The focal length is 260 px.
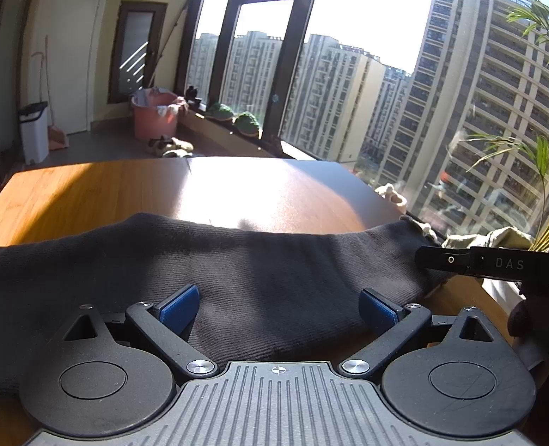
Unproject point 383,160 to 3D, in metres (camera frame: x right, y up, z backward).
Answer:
(0.491, 0.282, -1.097)

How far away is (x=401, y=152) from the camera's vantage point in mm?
1024

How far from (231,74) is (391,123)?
3.771ft

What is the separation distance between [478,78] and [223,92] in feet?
5.19

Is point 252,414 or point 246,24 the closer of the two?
point 252,414

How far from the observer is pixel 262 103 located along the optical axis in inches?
57.05

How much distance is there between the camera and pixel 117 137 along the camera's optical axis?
63.56 inches

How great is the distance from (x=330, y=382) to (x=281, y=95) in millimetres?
1448

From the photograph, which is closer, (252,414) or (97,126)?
(252,414)

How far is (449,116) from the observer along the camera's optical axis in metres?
0.83

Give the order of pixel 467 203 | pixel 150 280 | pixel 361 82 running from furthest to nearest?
pixel 361 82
pixel 467 203
pixel 150 280

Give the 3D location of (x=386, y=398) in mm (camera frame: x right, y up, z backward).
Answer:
(27, -42, -48)

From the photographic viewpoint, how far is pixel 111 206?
0.22 metres

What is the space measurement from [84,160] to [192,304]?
1.69 metres

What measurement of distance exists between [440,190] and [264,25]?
1.35 m

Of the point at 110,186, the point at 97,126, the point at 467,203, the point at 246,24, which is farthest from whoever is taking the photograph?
the point at 97,126

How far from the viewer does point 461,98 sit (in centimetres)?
76.5

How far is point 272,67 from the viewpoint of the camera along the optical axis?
4.316ft

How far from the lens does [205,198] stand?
10.54 inches

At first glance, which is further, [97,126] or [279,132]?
[97,126]

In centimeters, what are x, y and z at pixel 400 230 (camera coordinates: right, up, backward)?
(13.5, -0.8, -26.0)

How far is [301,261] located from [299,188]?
0.498ft

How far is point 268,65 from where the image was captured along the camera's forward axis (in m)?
1.33
